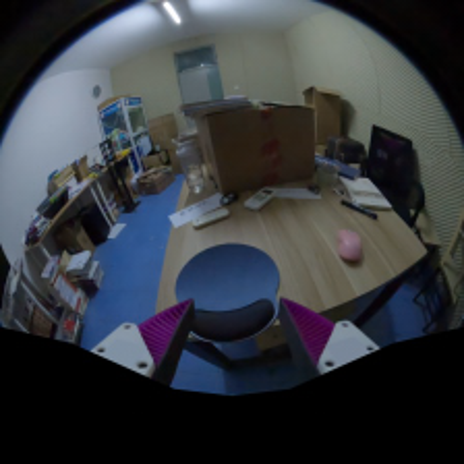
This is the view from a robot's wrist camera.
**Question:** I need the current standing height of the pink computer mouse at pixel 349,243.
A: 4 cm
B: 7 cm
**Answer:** A

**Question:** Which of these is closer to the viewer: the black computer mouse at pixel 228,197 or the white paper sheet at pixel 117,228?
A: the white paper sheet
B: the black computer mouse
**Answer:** B

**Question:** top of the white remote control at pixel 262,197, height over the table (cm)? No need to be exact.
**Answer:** 2 cm.

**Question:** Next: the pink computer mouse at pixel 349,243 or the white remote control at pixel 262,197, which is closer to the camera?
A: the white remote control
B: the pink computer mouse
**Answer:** B

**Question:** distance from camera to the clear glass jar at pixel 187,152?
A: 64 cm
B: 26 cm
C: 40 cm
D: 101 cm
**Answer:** A

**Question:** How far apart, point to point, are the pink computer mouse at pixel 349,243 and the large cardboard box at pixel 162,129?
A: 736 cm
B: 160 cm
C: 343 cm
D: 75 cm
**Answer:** C

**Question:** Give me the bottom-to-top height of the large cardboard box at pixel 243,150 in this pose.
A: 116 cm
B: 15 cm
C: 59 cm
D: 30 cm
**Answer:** D

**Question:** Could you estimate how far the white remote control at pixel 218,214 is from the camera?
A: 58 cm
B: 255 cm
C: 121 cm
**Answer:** A

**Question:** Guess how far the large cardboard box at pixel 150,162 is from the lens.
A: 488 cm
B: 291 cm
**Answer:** B

